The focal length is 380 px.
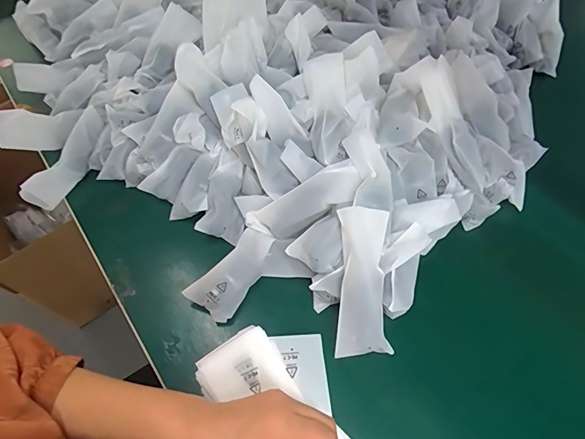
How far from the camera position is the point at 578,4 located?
2.106 feet

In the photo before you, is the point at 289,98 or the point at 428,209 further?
the point at 289,98

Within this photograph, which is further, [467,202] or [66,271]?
[66,271]

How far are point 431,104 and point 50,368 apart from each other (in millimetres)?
487

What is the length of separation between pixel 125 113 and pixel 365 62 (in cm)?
33.5

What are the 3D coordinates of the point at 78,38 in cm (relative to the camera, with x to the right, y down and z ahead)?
(-33.8, -28.7, 60.0)

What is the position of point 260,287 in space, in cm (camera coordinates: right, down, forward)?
(-3.7, 7.9, 44.3)

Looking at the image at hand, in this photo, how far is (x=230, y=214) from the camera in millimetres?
476

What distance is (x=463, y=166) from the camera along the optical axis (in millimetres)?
466

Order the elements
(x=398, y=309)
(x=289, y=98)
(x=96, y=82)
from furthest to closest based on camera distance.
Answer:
(x=96, y=82) > (x=289, y=98) > (x=398, y=309)

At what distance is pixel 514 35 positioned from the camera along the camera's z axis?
650mm

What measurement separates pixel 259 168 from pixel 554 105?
533 millimetres

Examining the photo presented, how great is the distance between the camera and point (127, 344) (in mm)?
1249

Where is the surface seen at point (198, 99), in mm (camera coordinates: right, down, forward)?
(-123, -158, 500)

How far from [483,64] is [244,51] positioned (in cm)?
35.8

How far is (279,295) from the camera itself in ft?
1.45

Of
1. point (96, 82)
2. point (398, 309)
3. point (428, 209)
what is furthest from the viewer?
point (96, 82)

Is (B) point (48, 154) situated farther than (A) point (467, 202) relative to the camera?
Yes

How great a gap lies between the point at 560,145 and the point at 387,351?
51.5 cm

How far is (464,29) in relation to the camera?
0.62m

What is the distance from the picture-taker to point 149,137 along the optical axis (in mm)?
494

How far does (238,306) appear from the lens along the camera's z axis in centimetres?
43.3

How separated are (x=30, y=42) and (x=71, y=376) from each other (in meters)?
0.58
